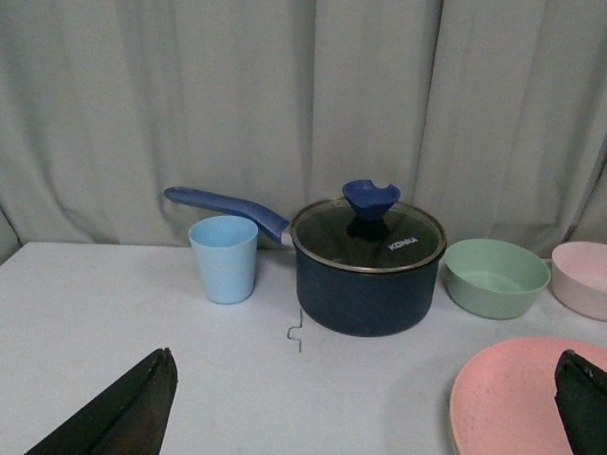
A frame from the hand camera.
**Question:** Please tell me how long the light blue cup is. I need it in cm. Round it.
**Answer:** 10 cm

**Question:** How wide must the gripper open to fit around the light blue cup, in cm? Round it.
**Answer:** 6 cm

